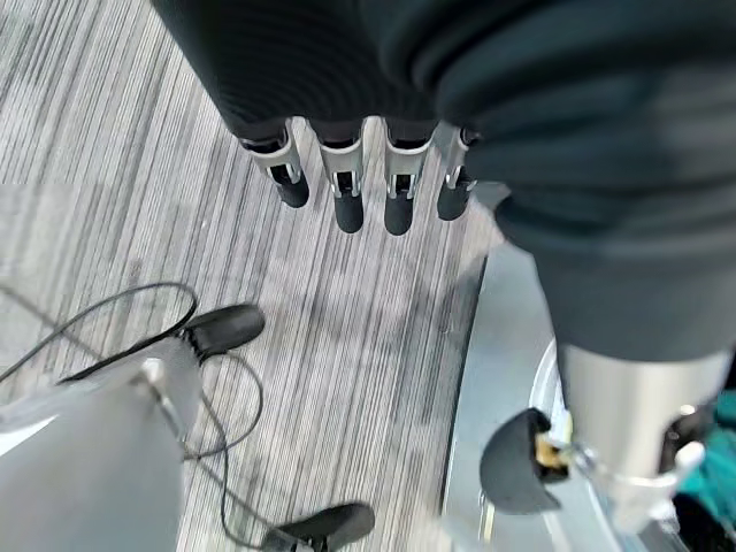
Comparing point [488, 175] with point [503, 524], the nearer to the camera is point [488, 175].
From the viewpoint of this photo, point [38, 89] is 438 millimetres away.
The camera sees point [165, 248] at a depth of 489 millimetres.
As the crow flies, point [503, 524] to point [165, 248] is 597 millimetres.
